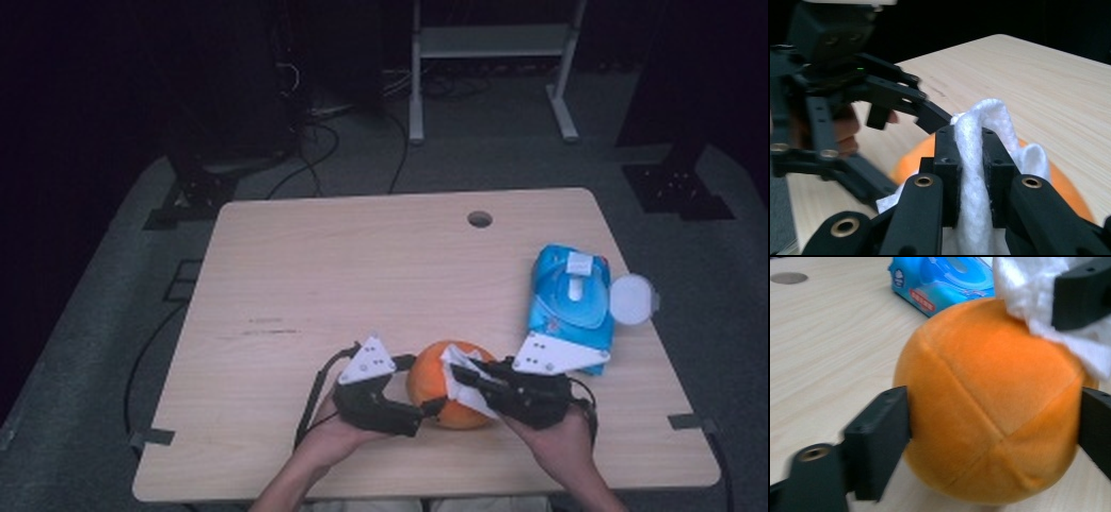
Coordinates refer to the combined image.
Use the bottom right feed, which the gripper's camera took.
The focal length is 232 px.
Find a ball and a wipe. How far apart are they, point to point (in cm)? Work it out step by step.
Ball: pixel (992, 401), depth ≈ 7.6 cm
Wipe: pixel (1095, 345), depth ≈ 9.7 cm
Offset across the image ≈ 5.0 cm
Depth offset = 9.7 - 7.6 = 2.1 cm
Straight-line distance = sqrt(offset across the image^2 + depth offset^2) = sqrt(5.0^2 + 2.1^2) = 5.4 cm
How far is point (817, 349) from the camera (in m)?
0.25
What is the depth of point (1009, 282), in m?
0.08
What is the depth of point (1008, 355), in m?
0.08
